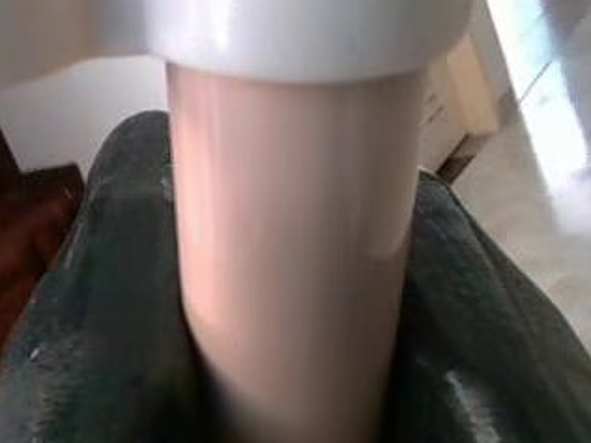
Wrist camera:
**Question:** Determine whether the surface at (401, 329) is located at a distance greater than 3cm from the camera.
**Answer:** Yes

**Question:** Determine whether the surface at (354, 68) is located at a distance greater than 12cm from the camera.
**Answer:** No

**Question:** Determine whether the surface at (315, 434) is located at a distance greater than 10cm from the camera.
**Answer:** No

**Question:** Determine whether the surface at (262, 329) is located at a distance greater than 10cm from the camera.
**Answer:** No

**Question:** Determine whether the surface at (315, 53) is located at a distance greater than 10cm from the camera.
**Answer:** No

